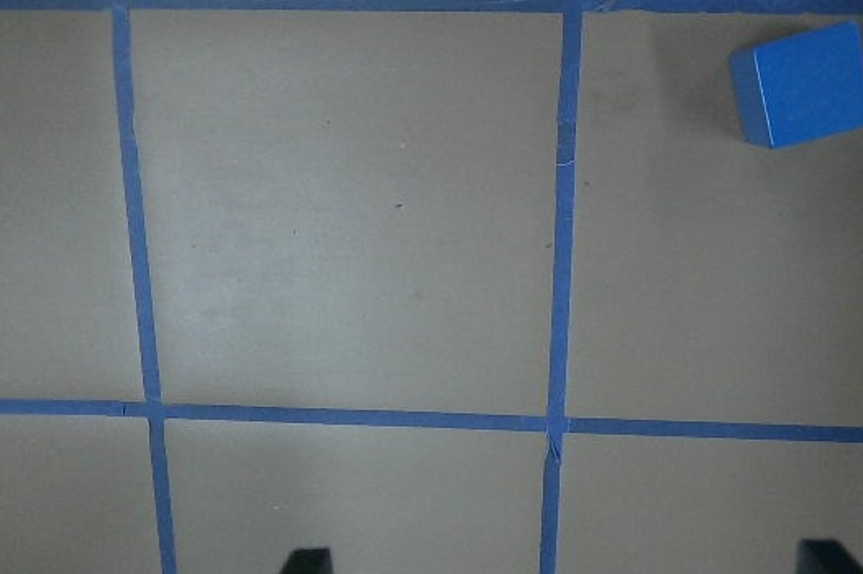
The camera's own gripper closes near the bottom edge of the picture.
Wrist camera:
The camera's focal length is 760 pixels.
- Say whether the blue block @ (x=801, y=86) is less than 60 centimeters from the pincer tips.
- Yes
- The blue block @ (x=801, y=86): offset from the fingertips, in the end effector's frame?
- Right by 12.7 centimeters, up by 12.9 centimeters, forward by 21.3 centimeters
